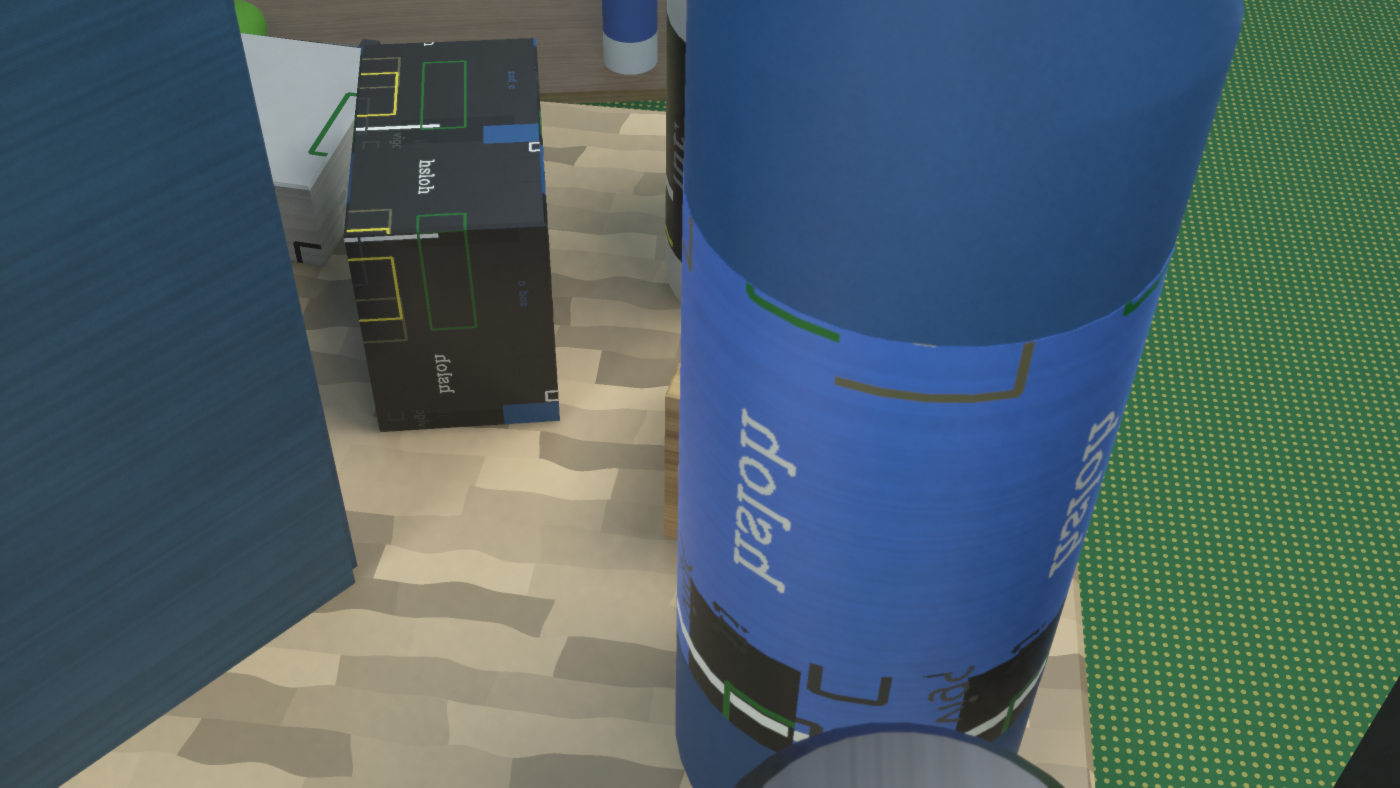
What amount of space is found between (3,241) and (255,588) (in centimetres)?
11.5

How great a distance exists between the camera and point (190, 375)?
0.291 meters

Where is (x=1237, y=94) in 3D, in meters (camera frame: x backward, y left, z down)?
(-1.686, -0.599, -0.334)

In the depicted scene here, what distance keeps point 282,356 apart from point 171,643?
71 millimetres

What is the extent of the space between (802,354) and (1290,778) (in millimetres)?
982

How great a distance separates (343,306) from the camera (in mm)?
436

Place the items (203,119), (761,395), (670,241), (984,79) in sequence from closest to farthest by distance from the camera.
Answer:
(984,79)
(761,395)
(203,119)
(670,241)

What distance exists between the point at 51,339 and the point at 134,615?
0.247 ft

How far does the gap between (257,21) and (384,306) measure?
4.581 ft

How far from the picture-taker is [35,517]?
281 millimetres

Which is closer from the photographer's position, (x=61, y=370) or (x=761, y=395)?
(x=761, y=395)

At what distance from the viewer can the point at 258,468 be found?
1.046 ft

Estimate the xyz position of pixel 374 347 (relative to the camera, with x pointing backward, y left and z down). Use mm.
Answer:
(-378, 81, -12)

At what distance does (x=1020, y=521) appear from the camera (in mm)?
238

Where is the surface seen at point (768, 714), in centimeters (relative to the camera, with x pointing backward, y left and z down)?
(-28.1, -1.3, 5.9)

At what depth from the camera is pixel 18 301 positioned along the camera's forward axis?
0.255 meters

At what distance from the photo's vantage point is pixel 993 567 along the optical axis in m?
0.244

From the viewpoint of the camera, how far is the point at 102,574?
0.988ft

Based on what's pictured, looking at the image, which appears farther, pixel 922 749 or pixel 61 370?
pixel 61 370

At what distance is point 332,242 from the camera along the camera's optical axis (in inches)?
17.71

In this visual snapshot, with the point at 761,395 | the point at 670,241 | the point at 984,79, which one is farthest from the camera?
the point at 670,241

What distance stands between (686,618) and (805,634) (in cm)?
4.0

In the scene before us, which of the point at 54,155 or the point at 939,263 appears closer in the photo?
the point at 939,263
